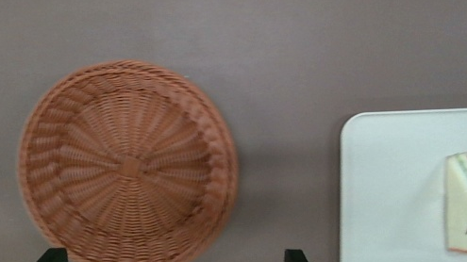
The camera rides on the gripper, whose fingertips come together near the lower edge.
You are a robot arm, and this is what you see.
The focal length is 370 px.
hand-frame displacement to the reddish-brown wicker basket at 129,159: Left 9 centimetres, down 4 centimetres, forward 35 centimetres.
